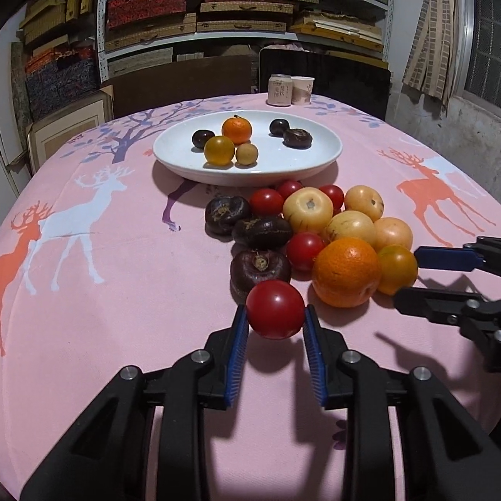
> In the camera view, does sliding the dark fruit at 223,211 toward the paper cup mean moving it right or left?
Right.
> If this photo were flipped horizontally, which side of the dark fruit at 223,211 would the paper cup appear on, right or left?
Left.
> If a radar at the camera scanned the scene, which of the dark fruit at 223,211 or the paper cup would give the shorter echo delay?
The dark fruit.
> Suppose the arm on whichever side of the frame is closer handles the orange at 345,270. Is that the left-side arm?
No.
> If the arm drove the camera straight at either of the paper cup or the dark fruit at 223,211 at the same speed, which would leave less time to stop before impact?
The dark fruit.
